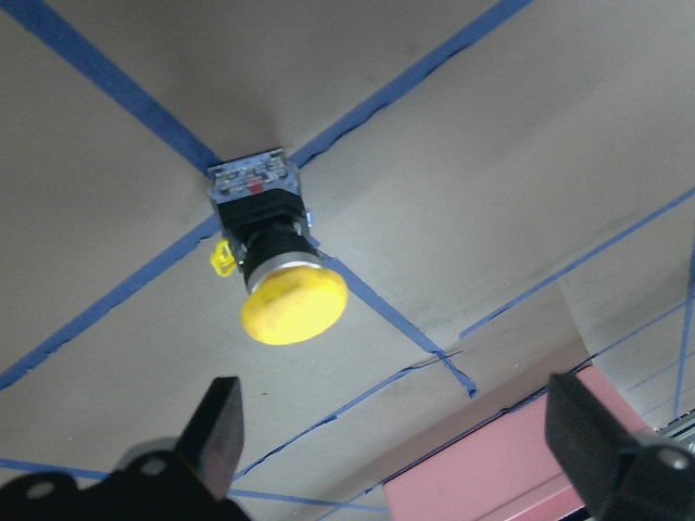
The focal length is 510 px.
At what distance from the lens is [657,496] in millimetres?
86

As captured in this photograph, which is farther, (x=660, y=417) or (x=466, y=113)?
(x=660, y=417)

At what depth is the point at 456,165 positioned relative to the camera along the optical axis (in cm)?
26.5

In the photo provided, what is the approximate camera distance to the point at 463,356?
0.445 metres

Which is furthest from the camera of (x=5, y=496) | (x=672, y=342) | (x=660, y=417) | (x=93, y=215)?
(x=660, y=417)

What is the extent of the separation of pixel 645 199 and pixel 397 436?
332 mm

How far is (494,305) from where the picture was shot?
0.395 metres

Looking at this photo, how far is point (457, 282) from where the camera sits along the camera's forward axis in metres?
0.350

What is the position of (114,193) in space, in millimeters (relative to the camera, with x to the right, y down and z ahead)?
(-97, -26, 205)

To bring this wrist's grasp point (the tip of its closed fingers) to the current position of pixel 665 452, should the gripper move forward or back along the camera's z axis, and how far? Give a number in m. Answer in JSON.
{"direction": "back", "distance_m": 0.061}

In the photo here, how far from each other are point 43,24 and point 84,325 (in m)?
0.150

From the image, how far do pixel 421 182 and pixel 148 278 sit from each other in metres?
0.145

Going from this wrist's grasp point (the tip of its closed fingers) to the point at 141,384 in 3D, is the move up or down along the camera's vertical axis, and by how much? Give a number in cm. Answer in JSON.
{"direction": "down", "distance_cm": 3.8}

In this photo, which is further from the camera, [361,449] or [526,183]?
[361,449]

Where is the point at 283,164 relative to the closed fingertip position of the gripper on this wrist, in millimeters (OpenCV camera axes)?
(-41, -78, 52)

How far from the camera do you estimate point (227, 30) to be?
0.570 feet

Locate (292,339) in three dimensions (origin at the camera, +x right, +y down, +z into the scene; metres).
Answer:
(-0.023, 0.030, 0.186)

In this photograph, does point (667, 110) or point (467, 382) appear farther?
point (467, 382)

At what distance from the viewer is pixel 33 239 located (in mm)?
207

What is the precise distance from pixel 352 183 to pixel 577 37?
122mm

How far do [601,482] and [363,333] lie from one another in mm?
250

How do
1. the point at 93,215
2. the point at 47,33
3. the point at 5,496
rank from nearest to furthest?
the point at 5,496
the point at 47,33
the point at 93,215

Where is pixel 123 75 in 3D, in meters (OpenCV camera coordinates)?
(-0.079, -0.062, 0.172)

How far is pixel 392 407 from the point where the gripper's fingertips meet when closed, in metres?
0.329

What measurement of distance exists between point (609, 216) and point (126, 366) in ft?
1.087

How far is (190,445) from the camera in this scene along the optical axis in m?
0.109

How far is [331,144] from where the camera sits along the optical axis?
0.225 meters
